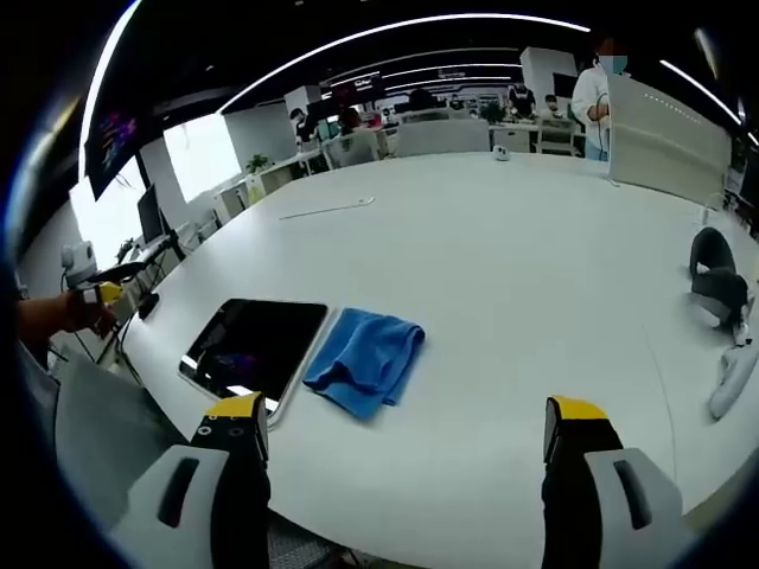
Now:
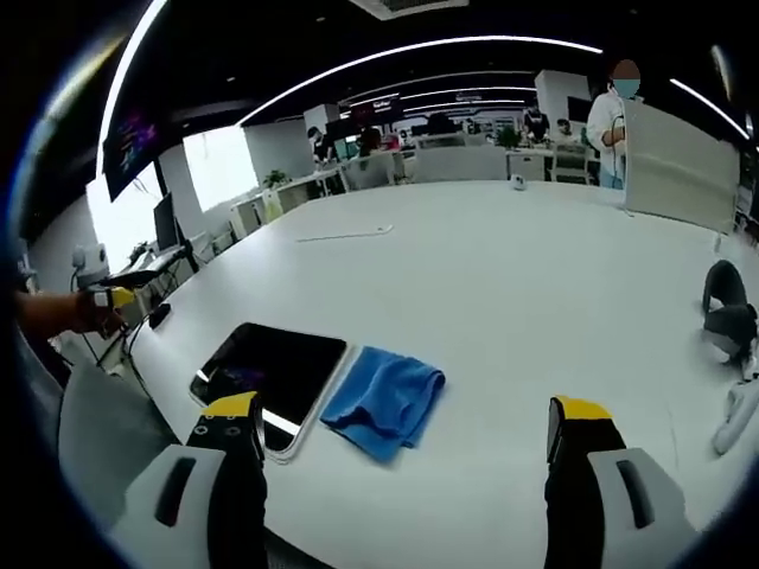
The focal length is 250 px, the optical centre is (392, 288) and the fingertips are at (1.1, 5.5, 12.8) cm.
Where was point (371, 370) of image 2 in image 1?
[350, 329]
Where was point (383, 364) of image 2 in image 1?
[362, 322]
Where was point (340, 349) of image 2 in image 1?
[322, 313]
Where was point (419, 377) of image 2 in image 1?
[398, 334]
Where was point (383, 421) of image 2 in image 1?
[362, 376]
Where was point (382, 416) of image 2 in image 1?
[361, 372]
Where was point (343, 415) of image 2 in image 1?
[323, 373]
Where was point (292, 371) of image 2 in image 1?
[275, 340]
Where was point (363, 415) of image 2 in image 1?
[342, 371]
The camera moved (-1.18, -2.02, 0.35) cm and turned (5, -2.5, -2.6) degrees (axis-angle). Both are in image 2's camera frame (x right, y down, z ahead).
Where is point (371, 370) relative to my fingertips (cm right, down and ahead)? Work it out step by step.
Match in image 1: (350, 329)
Lens distortion: too large to triangulate
Depth by eye ≈ 24.7 cm
Right of the camera ≈ -2.1 cm
Down from the camera ≈ 8.5 cm
Offset = (right, down, depth) - fingertips = (-2.1, 8.5, 24.7) - (1.1, 5.5, 12.8) = (-3.2, 3.0, 11.9) cm
Between the fingers? no
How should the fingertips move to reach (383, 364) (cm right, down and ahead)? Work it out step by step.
Match in image 1: (362, 322)
Lens distortion: too large to triangulate
Depth by eye ≈ 23.8 cm
Right of the camera ≈ -0.8 cm
Down from the camera ≈ 7.5 cm
Offset = (right, down, depth) - fingertips = (-0.8, 7.5, 23.8) - (1.1, 5.5, 12.8) = (-1.9, 2.0, 11.0) cm
Between the fingers? no
